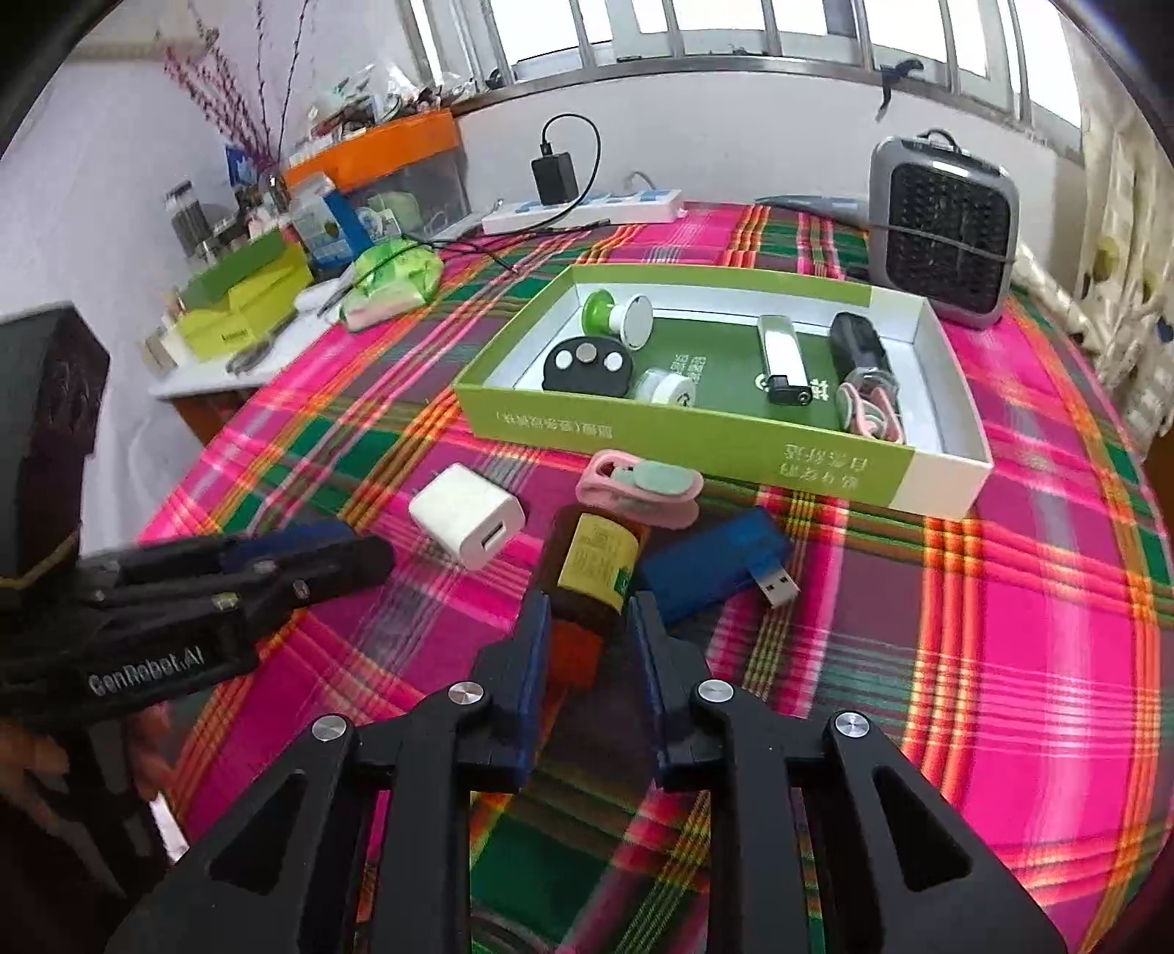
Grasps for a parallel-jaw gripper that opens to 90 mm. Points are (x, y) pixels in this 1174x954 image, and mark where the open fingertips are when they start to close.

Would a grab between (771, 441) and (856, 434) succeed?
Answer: No

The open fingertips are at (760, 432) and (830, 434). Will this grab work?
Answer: No

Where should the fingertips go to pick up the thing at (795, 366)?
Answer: [[743, 360], [818, 364]]

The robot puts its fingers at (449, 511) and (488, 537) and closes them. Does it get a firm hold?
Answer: No

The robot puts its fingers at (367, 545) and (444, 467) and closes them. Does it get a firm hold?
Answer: No

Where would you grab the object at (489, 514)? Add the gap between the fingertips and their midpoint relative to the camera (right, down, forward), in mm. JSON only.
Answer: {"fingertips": [[413, 569], [522, 481]], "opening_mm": 61, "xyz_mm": [-49, 13, 187]}

